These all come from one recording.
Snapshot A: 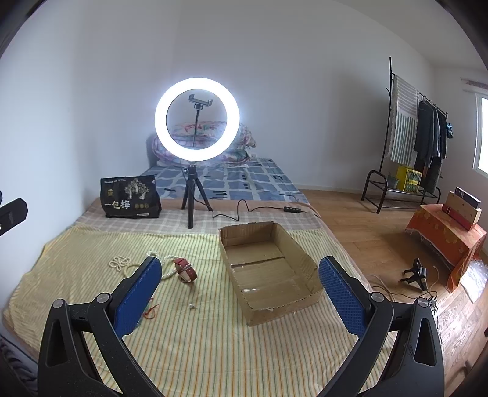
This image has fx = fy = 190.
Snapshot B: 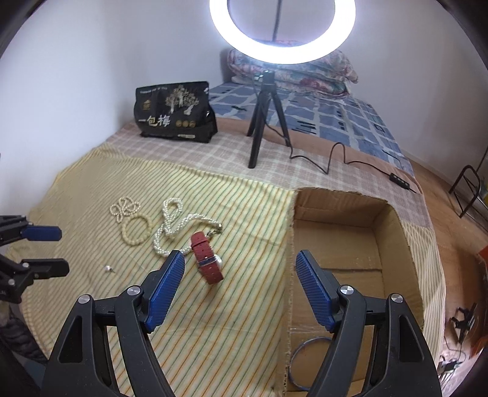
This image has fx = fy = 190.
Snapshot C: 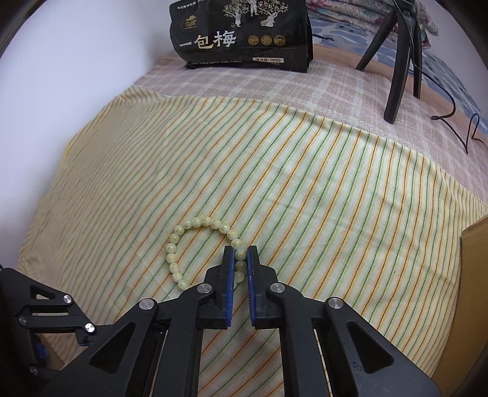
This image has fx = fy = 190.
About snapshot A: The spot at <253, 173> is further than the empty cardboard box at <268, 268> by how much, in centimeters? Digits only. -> 82.4
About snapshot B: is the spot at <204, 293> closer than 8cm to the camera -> no
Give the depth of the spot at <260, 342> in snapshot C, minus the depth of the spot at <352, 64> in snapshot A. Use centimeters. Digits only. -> -123.4
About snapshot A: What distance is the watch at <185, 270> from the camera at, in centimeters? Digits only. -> 35.9
